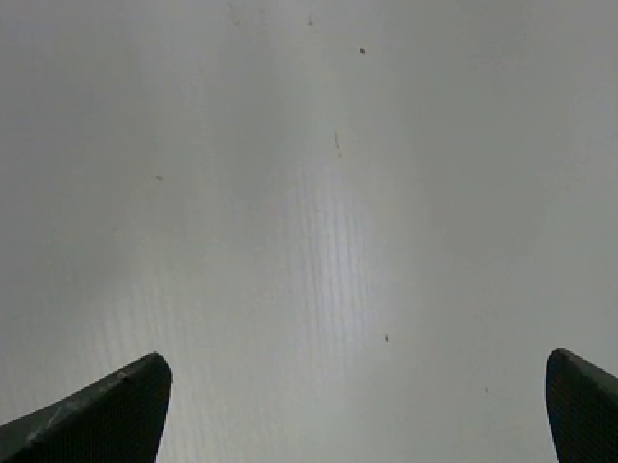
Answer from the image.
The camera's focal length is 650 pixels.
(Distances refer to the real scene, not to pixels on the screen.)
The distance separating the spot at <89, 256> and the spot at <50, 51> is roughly 7.2 cm.
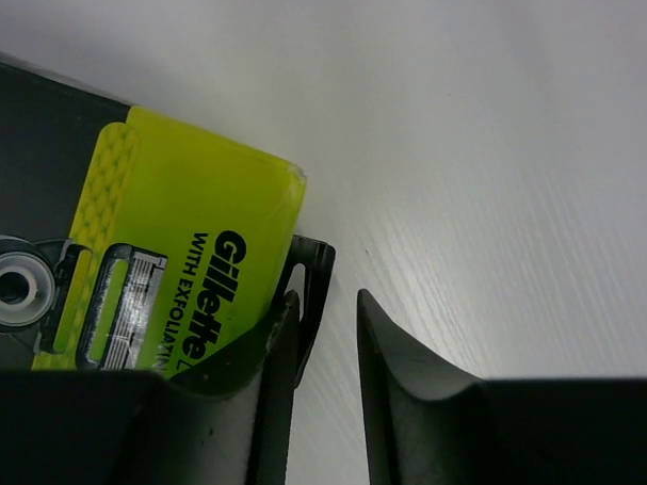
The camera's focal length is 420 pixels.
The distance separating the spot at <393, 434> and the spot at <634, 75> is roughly 19.0 cm.
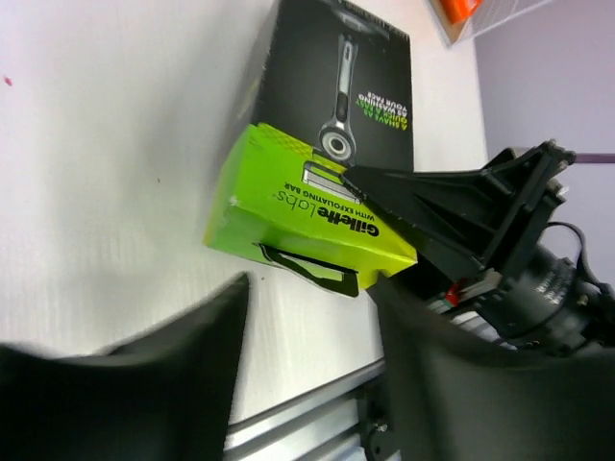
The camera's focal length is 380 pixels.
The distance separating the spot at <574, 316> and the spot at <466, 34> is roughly 41.6 cm.
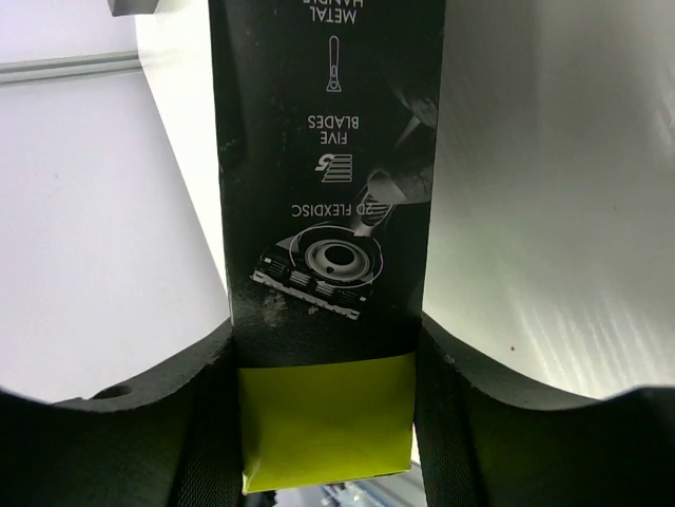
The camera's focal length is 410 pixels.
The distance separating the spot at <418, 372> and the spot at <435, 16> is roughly 9.1 cm.
